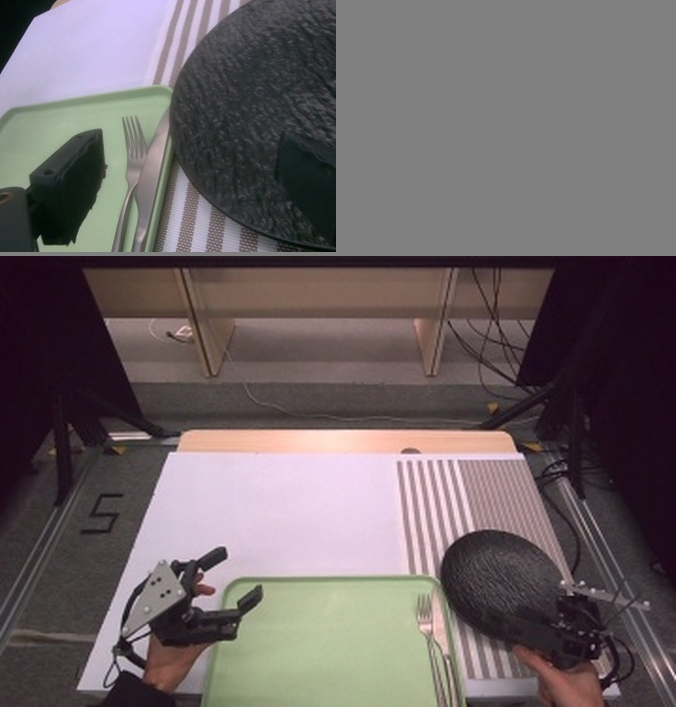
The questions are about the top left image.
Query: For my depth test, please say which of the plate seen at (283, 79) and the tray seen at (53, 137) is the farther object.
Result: The tray.
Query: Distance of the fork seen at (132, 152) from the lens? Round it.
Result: 23 centimeters.
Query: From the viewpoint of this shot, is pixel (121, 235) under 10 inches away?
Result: Yes.
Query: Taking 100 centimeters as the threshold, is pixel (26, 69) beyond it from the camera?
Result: No.
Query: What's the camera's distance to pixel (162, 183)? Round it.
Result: 19 centimeters.
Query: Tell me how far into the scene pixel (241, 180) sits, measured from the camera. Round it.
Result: 15 centimeters.
